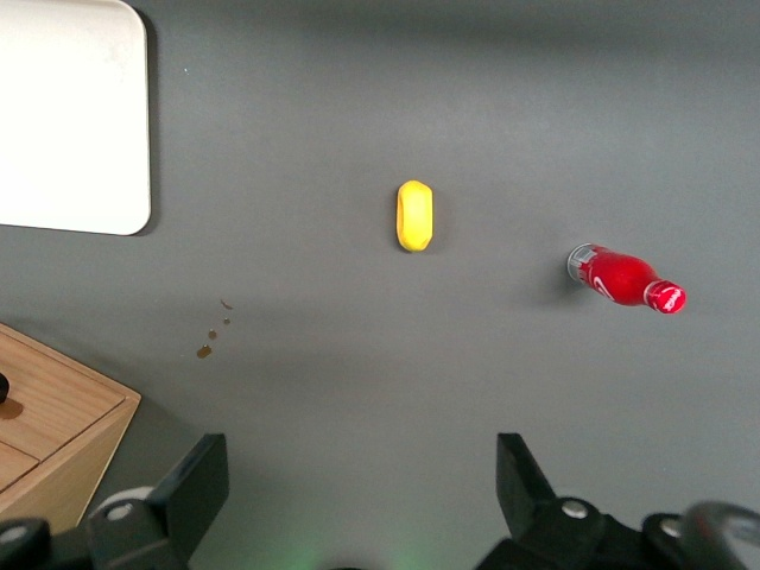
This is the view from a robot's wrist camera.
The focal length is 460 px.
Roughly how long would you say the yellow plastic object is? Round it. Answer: about 0.08 m
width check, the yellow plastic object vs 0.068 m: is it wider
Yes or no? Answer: no
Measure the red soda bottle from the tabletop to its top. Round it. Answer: about 0.18 m
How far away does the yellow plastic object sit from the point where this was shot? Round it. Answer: about 0.52 m
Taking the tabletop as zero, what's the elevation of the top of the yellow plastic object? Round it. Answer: about 0.04 m
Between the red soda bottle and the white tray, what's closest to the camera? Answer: the red soda bottle
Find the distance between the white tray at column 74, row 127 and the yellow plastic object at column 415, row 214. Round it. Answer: about 0.42 m
